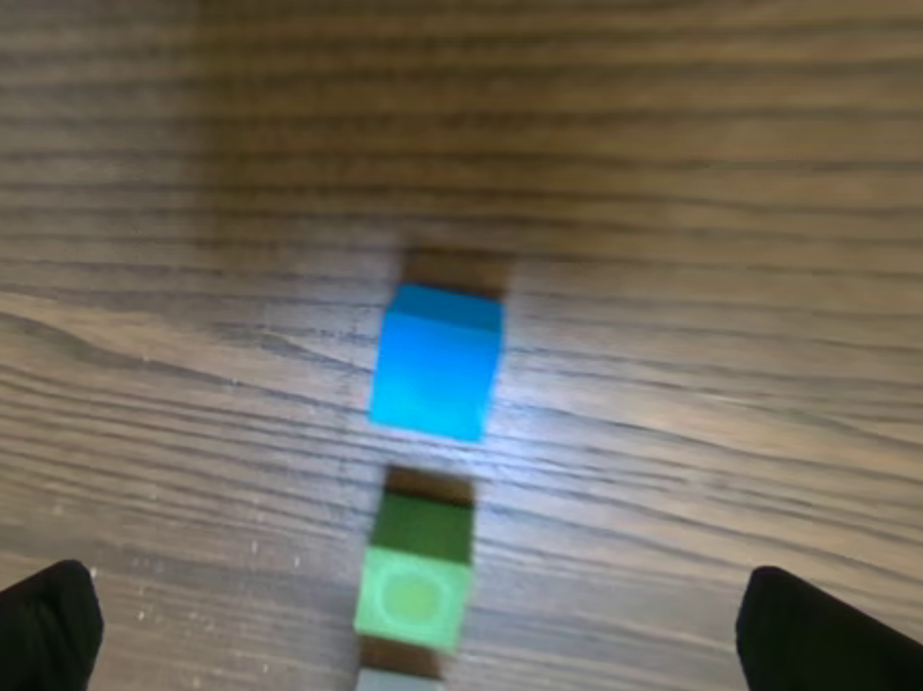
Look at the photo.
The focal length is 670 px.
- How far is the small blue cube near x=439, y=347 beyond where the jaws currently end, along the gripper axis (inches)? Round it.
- About 2 inches along the axis.
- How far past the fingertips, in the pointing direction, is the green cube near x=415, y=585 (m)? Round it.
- Estimated 0.05 metres.
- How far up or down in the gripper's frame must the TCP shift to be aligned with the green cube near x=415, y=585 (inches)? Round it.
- Go 2 inches down.
